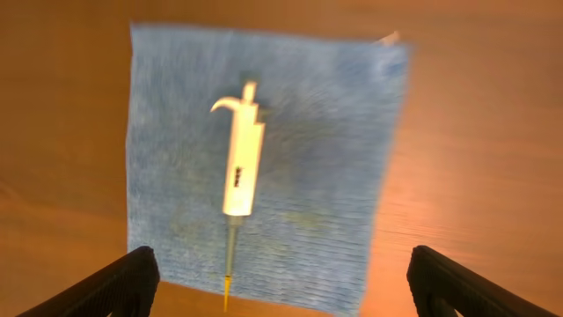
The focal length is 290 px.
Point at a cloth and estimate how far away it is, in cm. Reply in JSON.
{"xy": [334, 176], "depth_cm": 31.3}
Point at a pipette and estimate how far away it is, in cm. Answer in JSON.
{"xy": [242, 167], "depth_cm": 30.0}
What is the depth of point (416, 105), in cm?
29.5
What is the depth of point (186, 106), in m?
0.32
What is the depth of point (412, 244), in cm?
31.8
